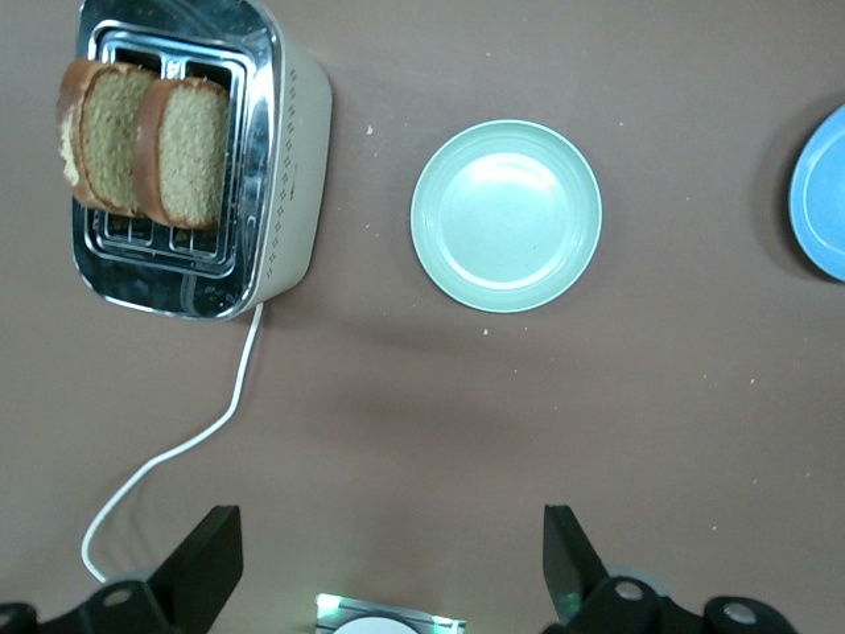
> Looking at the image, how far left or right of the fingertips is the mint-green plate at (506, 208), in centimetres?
9.5 centimetres right
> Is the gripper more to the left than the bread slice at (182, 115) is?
no
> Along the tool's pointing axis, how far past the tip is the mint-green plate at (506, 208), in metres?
0.400 metres
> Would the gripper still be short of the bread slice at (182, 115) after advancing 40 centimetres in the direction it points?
no
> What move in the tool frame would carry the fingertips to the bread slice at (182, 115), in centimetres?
15.8 centimetres left; 18.8 centimetres up; 20.2 centimetres forward
